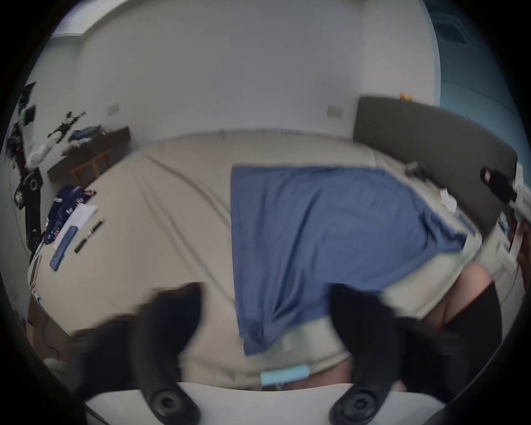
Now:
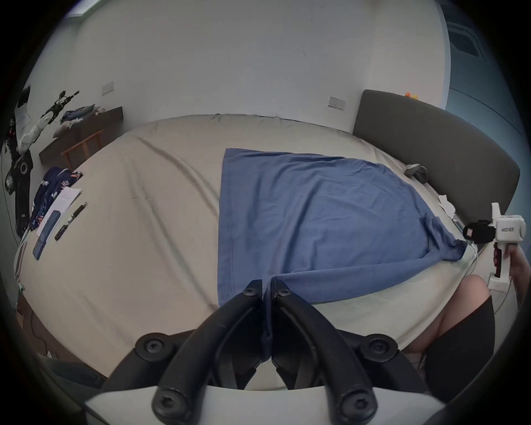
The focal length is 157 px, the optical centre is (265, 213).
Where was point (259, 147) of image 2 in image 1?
[263, 162]
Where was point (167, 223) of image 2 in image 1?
[186, 234]
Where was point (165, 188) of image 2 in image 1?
[180, 204]
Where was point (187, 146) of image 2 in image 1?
[196, 164]
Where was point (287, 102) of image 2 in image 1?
[287, 115]
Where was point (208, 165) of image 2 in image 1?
[217, 181]
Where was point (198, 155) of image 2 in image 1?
[207, 172]
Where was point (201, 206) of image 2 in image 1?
[215, 218]
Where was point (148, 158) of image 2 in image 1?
[160, 176]
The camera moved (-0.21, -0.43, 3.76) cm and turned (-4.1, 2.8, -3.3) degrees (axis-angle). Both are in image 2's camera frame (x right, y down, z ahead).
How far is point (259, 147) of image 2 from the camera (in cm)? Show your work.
In image 1: (263, 162)
Lens distortion: small
With the camera's turn undone = (263, 162) rotated by (4.1, -2.8, 3.3) degrees = (259, 149)
Shift in y = 149 - 147 = 2 px, too small to triangulate
Depth ≈ 52.9 cm
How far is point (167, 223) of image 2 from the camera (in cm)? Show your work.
In image 1: (186, 234)
Lens distortion: too large to triangulate
Depth ≈ 22.7 cm
